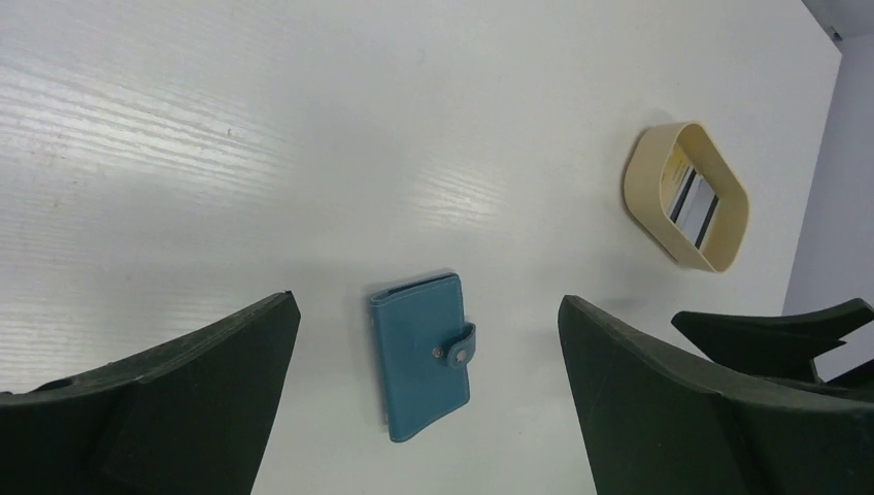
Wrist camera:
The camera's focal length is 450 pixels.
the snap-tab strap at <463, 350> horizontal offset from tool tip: 1.9cm right
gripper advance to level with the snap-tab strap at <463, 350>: 7.2cm
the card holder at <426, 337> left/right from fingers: 0.8cm left
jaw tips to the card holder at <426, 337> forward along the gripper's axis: 7.1cm
